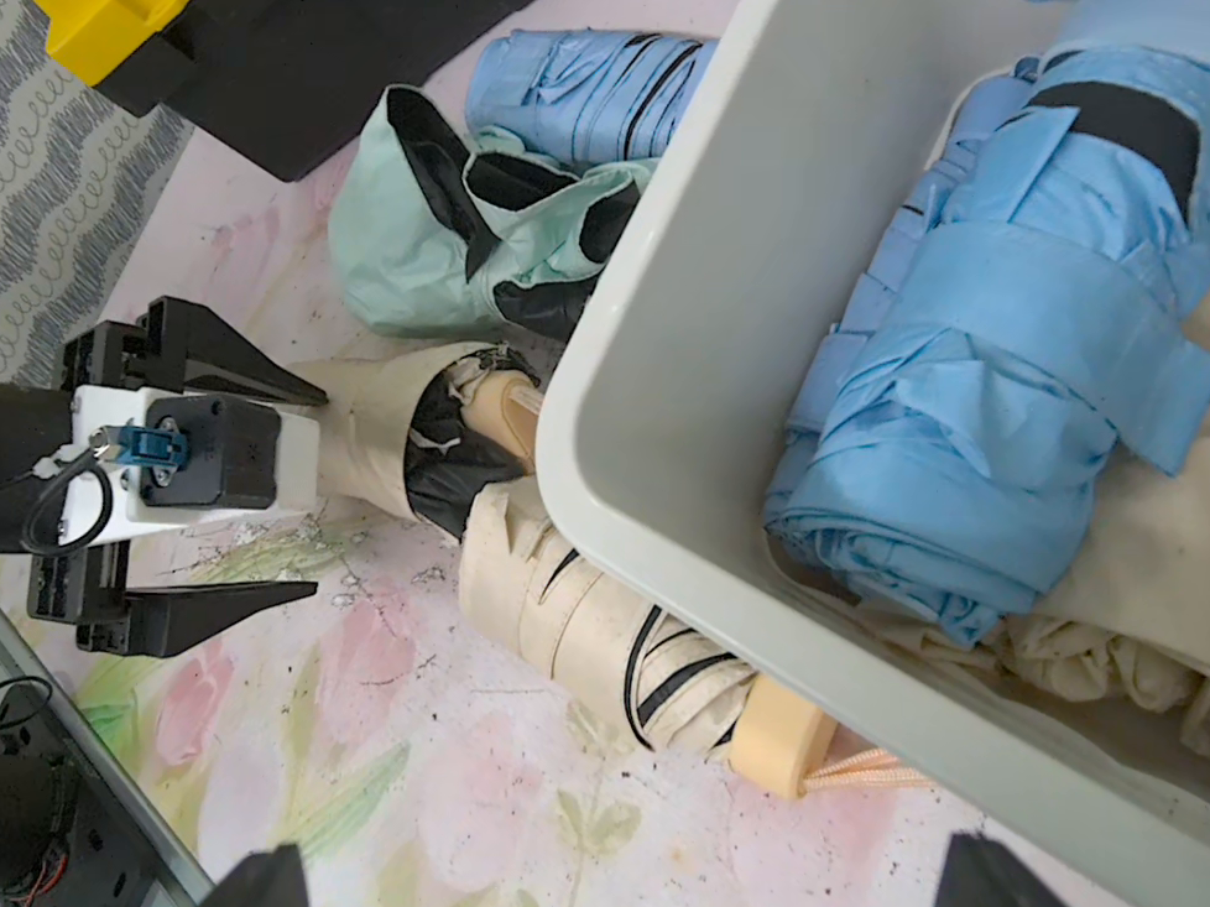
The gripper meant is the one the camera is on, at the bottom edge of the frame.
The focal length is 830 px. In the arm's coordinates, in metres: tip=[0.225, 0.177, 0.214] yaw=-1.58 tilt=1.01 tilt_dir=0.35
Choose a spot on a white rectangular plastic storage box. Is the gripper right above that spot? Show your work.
White rectangular plastic storage box: at (721, 269)
Spot straight below the gripper: (934, 874)
Error right in the image ≈ -0.012 m
Error up in the image ≈ 0.135 m
Image right, in the arm's axes = (cos(yaw), sin(yaw)) = (cos(-1.58), sin(-1.58)) = (-0.009, -1.000)
Image up, in the arm's axes = (-sin(yaw), cos(yaw)) = (1.000, -0.009)
Move = error right × image right + error up × image up = -0.012 × (-0.009, -1.000) + 0.135 × (1.000, -0.009) = (0.135, 0.011) m
Target = tip + move = (0.225, 0.177) + (0.135, 0.011) = (0.360, 0.188) m
Length of the move = √(0.135² + 0.011²) = 0.135 m
Lined up (within 0.02 m)? 0.135 ≥ 0.02, so no
